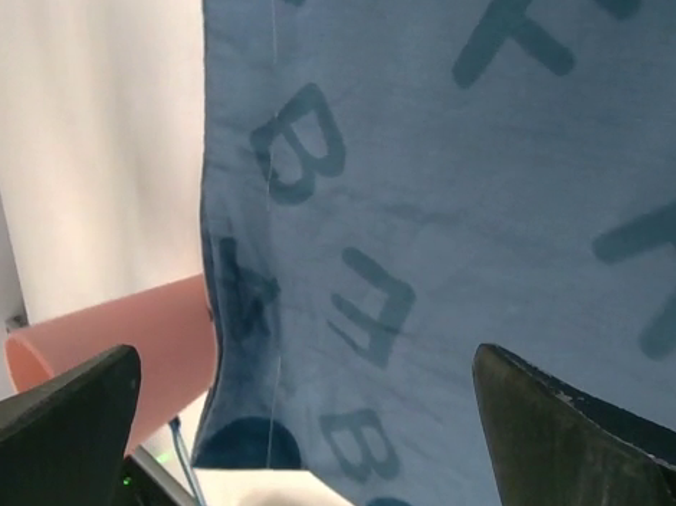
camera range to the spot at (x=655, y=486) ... 3 inches
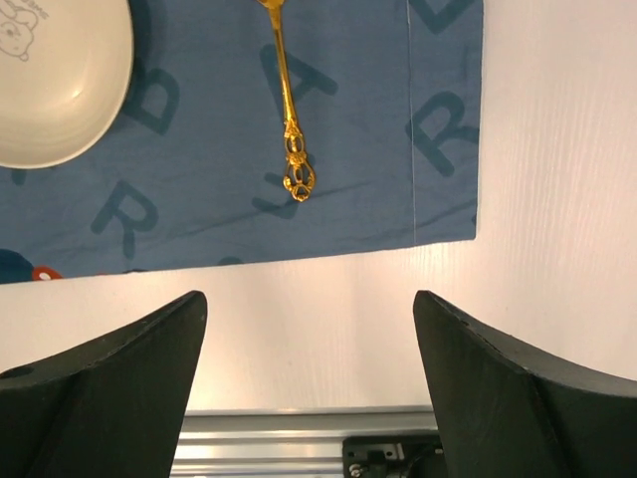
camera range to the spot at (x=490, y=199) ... 12 inches
